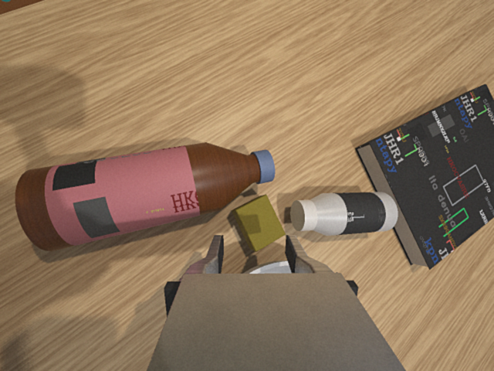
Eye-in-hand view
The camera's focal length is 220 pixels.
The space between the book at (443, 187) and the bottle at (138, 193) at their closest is 127mm.
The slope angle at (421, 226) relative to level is 0°.
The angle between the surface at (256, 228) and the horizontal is 0°.
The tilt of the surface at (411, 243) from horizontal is 89°.
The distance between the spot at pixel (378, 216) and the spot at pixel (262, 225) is 115mm.
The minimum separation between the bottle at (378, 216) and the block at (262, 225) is 13mm.
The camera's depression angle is 74°.
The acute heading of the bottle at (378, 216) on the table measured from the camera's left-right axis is 2°.
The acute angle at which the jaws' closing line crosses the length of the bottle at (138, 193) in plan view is 14°.
